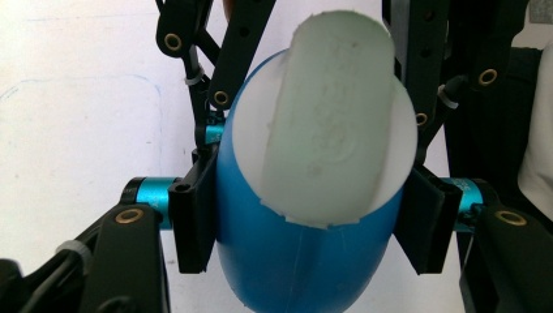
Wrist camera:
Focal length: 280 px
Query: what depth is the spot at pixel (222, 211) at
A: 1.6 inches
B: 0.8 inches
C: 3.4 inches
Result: C: 3.4 inches
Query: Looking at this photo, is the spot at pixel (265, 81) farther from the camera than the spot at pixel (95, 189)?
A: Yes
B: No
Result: B: No
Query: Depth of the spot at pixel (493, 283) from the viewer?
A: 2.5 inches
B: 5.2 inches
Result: A: 2.5 inches
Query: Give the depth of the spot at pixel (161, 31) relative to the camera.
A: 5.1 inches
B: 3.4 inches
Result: A: 5.1 inches
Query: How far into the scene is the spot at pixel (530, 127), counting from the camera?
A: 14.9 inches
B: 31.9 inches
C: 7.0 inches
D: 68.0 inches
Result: A: 14.9 inches
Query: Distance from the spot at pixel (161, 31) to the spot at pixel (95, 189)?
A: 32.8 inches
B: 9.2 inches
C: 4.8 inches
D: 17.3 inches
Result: B: 9.2 inches
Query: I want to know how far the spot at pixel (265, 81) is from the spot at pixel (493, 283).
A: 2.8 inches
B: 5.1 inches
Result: A: 2.8 inches
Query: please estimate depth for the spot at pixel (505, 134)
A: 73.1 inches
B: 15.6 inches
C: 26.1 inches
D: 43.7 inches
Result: B: 15.6 inches
